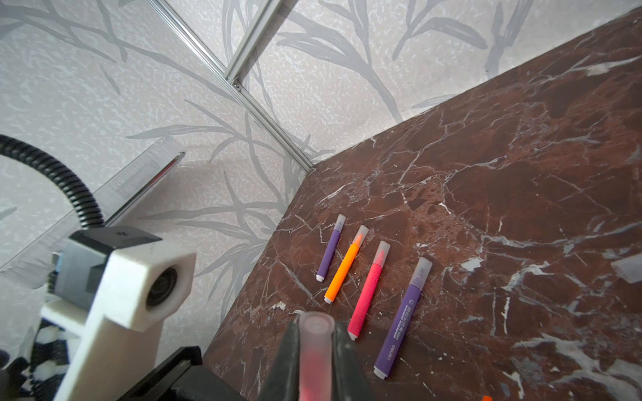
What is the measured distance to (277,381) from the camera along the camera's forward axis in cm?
6.1

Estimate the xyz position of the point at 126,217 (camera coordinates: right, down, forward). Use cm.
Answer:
(-45.5, 3.4, 54.8)

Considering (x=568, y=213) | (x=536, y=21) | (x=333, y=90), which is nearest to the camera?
(x=568, y=213)

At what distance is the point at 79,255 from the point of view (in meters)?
0.094

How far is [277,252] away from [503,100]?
1.799 ft

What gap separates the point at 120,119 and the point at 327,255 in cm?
60.7

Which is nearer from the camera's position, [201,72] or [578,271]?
[578,271]

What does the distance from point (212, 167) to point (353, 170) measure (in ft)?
1.398

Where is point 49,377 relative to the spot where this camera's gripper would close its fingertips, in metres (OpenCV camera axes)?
(-0.117, 0.021, 0.004)

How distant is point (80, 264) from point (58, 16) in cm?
79.1

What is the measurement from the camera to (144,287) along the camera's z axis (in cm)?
9.3

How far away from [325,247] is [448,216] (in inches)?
9.29

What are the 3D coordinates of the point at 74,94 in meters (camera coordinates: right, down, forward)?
(-0.558, -0.235, 0.524)

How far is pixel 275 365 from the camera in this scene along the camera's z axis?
6.7cm

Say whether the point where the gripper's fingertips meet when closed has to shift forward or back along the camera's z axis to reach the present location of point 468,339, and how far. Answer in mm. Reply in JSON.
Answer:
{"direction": "forward", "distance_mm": 117}

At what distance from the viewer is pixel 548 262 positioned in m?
0.206

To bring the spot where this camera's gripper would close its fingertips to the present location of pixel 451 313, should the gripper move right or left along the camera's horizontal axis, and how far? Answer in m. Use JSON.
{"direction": "right", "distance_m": 0.143}

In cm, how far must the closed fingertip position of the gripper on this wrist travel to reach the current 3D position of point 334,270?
31.6

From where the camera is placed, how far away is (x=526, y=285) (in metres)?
0.207

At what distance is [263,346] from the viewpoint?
0.409 meters

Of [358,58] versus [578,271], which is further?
[358,58]

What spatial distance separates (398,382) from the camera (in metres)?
0.230

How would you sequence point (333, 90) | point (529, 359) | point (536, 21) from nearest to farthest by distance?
point (529, 359) < point (536, 21) < point (333, 90)

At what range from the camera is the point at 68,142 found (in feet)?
1.664

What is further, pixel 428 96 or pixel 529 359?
pixel 428 96

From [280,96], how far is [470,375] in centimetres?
74.1

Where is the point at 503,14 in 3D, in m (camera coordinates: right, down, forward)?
(0.328, -0.302, 0.388)
